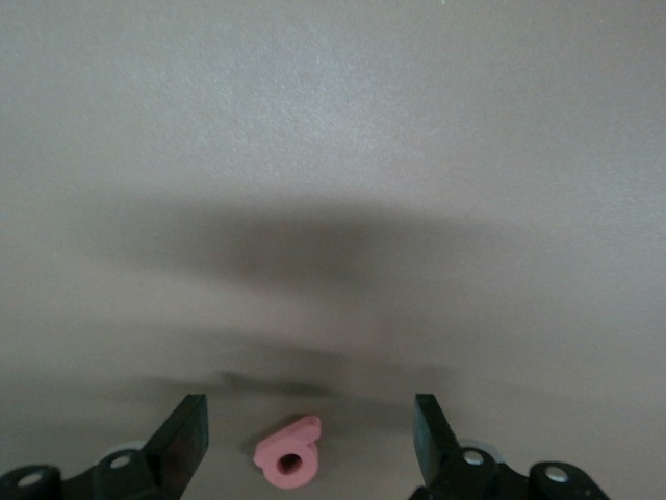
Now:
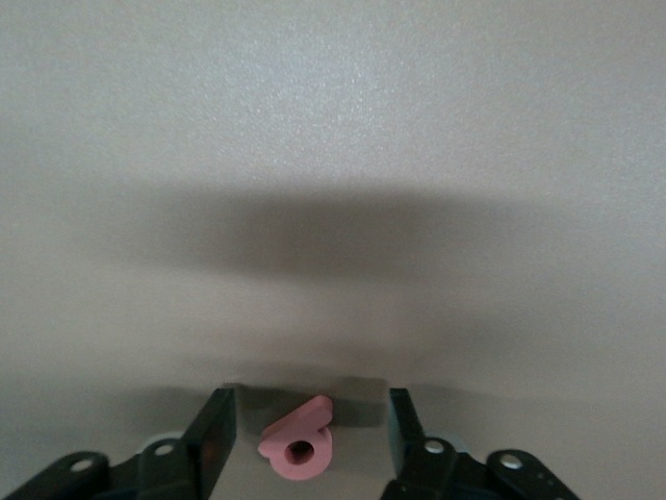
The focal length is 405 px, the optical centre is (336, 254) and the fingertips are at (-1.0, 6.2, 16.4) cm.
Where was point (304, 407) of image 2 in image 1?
[295, 424]
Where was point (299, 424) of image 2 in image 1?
[289, 439]
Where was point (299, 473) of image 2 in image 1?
[289, 482]
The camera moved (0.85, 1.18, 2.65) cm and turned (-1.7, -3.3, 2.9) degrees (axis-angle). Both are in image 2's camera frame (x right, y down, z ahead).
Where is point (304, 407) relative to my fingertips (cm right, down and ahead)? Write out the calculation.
Match in image 1: (295, 424)
Lens distortion: small
Corrected for the turn = (295, 424) rotated by (1.7, 3.3, -2.9) degrees = (327, 411)
Disparity in x = 327 − 304 = 23 px
Pixels from centre = 327 − 336 = -9 px
Depth = (focal length × move right − pixels from centre × move ahead) ÷ disparity = (405 × 0.85 − (-9) × 2.65) ÷ 23 = (344.25 − (-23.85)) ÷ 23 = 368.1 ÷ 23 = 16.0 cm
Right of the camera = (x − centre x) × depth ÷ focal length = (304 − 336) × 16.0 ÷ 405 = -1.3 cm
Down from the camera = (y − centre y) × depth ÷ focal length = (407 − 254) × 16.0 ÷ 405 = 6.0 cm
From the fingertips = (right, down, depth) − fingertips = (-1.3, 6.0, 16.0) − (-1.0, 6.2, 16.4) = (-0.3, -0.2, -0.4) cm
Would closing now pinch that exact spot? yes
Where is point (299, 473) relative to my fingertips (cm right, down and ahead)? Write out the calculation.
Match in image 1: (289, 482)
Lens distortion: small
Corrected for the turn = (289, 482) rotated by (1.7, 3.3, -2.9) degrees = (324, 467)
Disparity in x = 324 − 299 = 25 px
Pixels from centre = 324 − 336 = -12 px
Depth = (focal length × move right − pixels from centre × move ahead) ÷ disparity = (405 × 0.85 − (-12) × 2.65) ÷ 25 = (344.25 − (-31.8)) ÷ 25 = 376.05 ÷ 25 = 15.0 cm
Right of the camera = (x − centre x) × depth ÷ focal length = (299 − 336) × 15.0 ÷ 405 = -1.4 cm
Down from the camera = (y − centre y) × depth ÷ focal length = (473 − 254) × 15.0 ÷ 405 = 8.1 cm
From the fingertips = (right, down, depth) − fingertips = (-1.4, 8.1, 15.0) − (-1.0, 6.2, 16.4) = (-0.4, 1.9, -1.4) cm
Would closing now pinch that exact spot? no
